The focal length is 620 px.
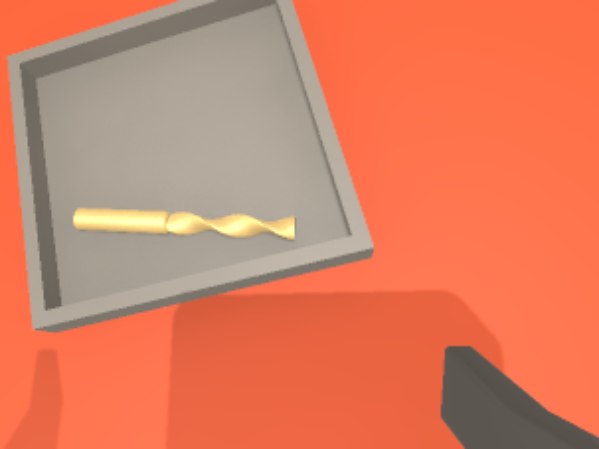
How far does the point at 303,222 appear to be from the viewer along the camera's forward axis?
0.600 ft

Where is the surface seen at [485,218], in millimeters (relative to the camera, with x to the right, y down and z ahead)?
(48, -3, 184)

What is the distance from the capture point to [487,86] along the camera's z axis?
0.628ft

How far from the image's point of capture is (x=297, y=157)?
187 millimetres

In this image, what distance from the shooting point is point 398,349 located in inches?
6.99

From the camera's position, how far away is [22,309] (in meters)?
0.185

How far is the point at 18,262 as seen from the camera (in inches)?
7.43

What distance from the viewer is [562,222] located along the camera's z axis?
7.18 inches

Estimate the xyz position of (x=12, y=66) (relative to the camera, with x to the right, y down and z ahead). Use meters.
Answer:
(-0.094, -0.051, 0.187)

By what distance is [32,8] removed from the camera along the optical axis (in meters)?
0.209
